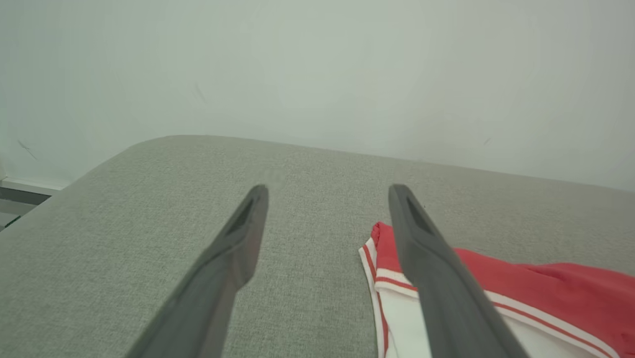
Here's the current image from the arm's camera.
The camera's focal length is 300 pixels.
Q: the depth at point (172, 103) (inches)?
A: Approximately 25.2in.
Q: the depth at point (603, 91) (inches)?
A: Approximately 20.6in.
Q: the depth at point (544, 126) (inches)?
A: Approximately 22.3in.
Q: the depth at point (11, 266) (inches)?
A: Approximately 9.2in.
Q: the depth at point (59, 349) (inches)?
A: Approximately 7.0in.
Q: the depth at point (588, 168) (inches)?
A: Approximately 23.3in.
